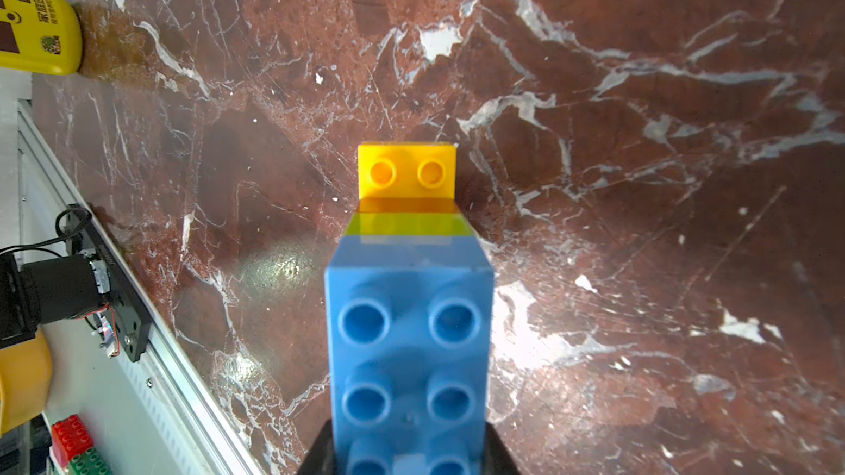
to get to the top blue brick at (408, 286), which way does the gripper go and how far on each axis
0.0 inches to the left, then 1.9 inches up, then 0.2 inches back.

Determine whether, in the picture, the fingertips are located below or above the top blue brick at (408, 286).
Below.

